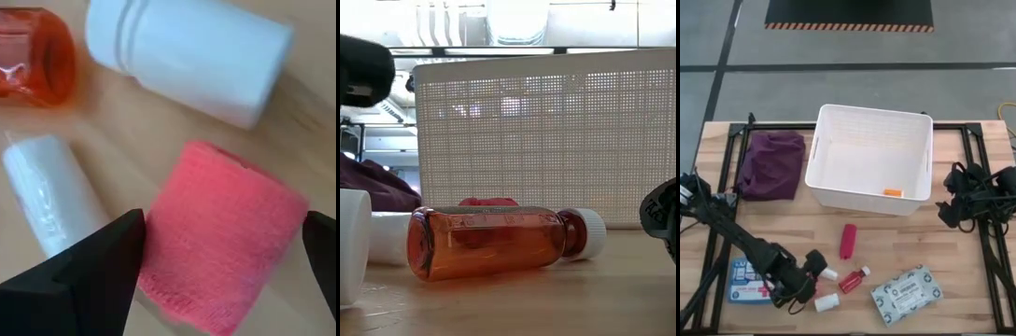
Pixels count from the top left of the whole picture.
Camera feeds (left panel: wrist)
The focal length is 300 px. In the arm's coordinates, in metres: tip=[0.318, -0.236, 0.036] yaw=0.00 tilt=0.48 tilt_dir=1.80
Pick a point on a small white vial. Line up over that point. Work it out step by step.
Small white vial: at (49, 190)
Where the gripper would land: (225, 224)
Gap right in the picture ≈ -0.087 m
Gap up in the picture ≈ 0.014 m
Picture right, in the arm's axes = (cos(yaw), sin(yaw)) = (cos(0.00), sin(0.00)) = (1.000, 0.000)
Picture up, in the arm's axes = (-sin(yaw), cos(yaw)) = (0.000, 1.000)
Move = gap right · picture right + gap up · picture up = -0.087 · (1.000, 0.000) + 0.014 · (0.000, 1.000) = (-0.087, 0.014) m
Goal = tip + move = (0.318, -0.236) + (-0.087, 0.014) = (0.231, -0.222) m
Distance to move = √((-0.087)² + 0.014²) = 0.088 m
Lined up already (within 0.02 m)? 0.088 ≥ 0.02, so no
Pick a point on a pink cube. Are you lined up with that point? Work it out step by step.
Pink cube: at (222, 237)
Where the gripper would land: (225, 224)
Gap right in the picture ≈ -0.001 m
Gap up in the picture ≈ -0.003 m
Picture right, in the arm's axes = (cos(yaw), sin(yaw)) = (cos(0.00), sin(0.00)) = (1.000, 0.000)
Picture up, in the arm's axes = (-sin(yaw), cos(yaw)) = (0.000, 1.000)
Move = gap right · picture right + gap up · picture up = -0.001 · (1.000, 0.000) + (-0.003) · (0.000, 1.000) = (-0.001, -0.003) m
Goal = tip + move = (0.318, -0.236) + (-0.001, -0.003) = (0.317, -0.239) m
Distance to move = √((-0.001)² + (-0.003)²) = 0.003 m
Lined up (within 0.02 m)? 0.003 < 0.02, so yes
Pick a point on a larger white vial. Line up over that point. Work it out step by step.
Larger white vial: at (187, 52)
Where the gripper would land: (225, 224)
Gap right in the picture ≈ -0.014 m
Gap up in the picture ≈ 0.068 m
Picture right, in the arm's axes = (cos(yaw), sin(yaw)) = (cos(0.00), sin(0.00)) = (1.000, 0.000)
Picture up, in the arm's axes = (-sin(yaw), cos(yaw)) = (0.000, 1.000)
Move = gap right · picture right + gap up · picture up = -0.014 · (1.000, 0.000) + 0.068 · (0.000, 1.000) = (-0.014, 0.068) m
Goal = tip + move = (0.318, -0.236) + (-0.014, 0.068) = (0.304, -0.168) m
Distance to move = √((-0.014)² + 0.068²) = 0.069 m
Lined up already (within 0.02 m)? 0.069 ≥ 0.02, so no
